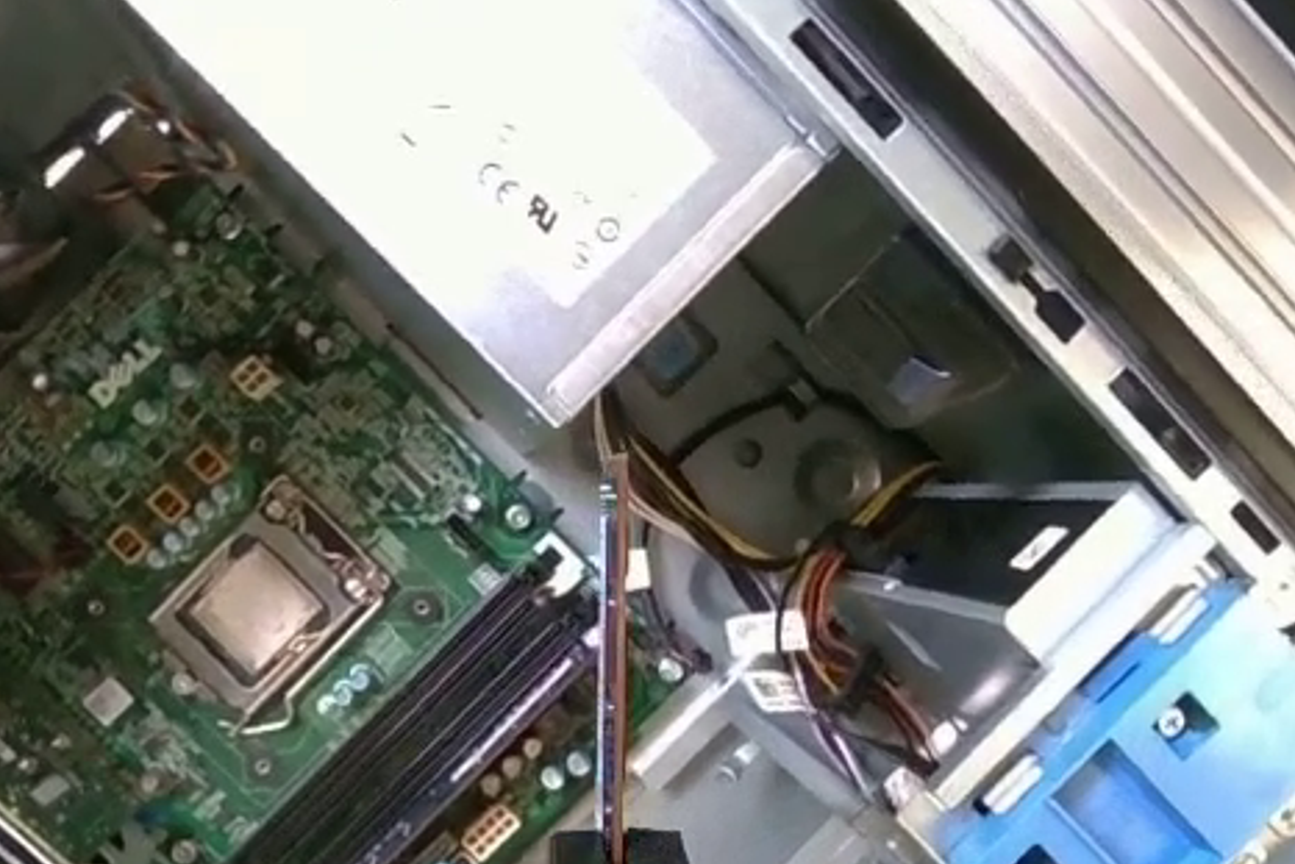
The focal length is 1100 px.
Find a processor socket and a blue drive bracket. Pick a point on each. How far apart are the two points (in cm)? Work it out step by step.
Processor socket: at (290, 587), depth ≈ 35.6 cm
Blue drive bracket: at (1204, 726), depth ≈ 22.2 cm
Offset across the image ≈ 21.7 cm
Depth offset = 35.6 - 22.2 = 13.4 cm
Total distance = sqrt(offset across the image^2 + depth offset^2) = sqrt(21.7^2 + 13.4^2) = 25.5 cm
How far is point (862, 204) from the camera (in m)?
0.232
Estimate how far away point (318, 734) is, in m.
0.365
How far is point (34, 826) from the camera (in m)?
0.292
